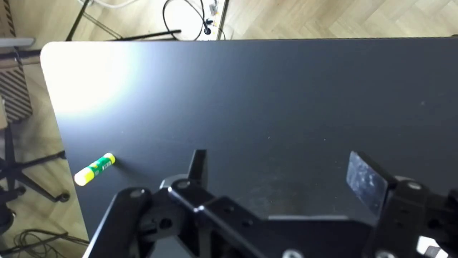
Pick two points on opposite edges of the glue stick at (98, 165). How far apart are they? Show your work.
Real size ~ 11.5 cm
Edge pixels: (76, 182), (113, 155)
Size in pixels = sqrt((113 - 76)**2 + (182 - 155)**2) = 46 px
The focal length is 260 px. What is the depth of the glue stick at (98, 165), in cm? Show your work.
Distance = focal length * real size / size in pixels = 260 * 11.5 / 46 = 65.0 cm
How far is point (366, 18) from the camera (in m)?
1.119
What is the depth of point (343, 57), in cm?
50.7
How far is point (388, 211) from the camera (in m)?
0.091
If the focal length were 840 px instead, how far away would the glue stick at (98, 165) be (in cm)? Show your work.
Distance = focal length * real size / size in pixels = 840 * 11.5 / 46 = 210.0 cm
